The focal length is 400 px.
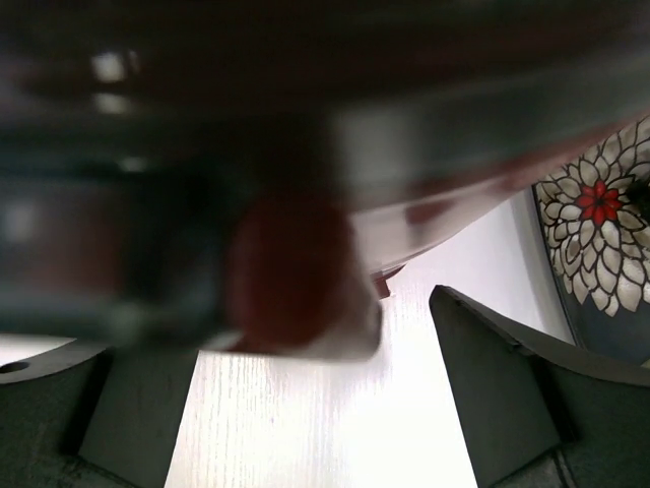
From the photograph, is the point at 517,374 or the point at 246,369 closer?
the point at 517,374

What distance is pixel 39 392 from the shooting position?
0.063 meters

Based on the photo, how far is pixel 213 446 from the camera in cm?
24.2

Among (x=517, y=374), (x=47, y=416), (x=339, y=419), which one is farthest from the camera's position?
(x=339, y=419)

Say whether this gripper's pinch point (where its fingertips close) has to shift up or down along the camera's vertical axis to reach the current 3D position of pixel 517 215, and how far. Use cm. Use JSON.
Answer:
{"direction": "up", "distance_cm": 4.1}

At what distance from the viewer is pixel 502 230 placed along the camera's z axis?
25.9 centimetres

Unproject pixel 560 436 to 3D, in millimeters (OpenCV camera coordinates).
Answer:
(43, 35, 72)

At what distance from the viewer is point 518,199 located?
262 mm

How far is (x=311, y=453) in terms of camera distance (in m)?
0.240

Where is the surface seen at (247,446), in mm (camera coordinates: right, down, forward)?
(-49, 122, 242)

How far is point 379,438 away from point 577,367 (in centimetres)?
19.0

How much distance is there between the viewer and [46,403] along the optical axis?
64mm

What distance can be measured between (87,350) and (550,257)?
23.4 cm

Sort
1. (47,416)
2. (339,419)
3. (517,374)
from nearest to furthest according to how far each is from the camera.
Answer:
(47,416) → (517,374) → (339,419)

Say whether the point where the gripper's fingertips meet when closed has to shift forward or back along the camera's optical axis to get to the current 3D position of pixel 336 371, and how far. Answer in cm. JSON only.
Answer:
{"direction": "forward", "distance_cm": 9.8}

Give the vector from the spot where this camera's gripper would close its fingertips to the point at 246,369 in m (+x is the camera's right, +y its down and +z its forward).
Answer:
(-0.049, 0.057, 0.099)

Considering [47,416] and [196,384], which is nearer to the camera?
[47,416]

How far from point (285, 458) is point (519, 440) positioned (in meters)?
0.188

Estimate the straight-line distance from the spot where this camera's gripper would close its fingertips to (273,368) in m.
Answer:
0.118

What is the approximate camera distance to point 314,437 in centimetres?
24.2

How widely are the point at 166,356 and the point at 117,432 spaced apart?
0.029 meters

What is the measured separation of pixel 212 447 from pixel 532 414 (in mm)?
215

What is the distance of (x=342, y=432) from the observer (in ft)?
0.793

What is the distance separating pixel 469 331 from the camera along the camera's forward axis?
116 mm

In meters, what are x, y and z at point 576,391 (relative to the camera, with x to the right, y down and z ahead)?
(0.043, 0.025, 0.067)

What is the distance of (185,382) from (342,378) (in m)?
0.137

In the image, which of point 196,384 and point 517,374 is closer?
point 517,374
